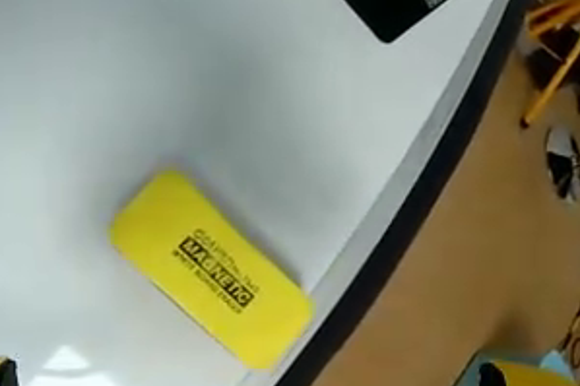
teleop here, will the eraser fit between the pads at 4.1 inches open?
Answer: yes
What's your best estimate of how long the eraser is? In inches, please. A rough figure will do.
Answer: 4
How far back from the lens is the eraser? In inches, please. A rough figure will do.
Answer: 8
